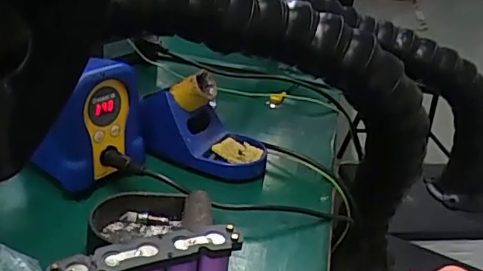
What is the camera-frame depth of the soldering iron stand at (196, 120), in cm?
55.8
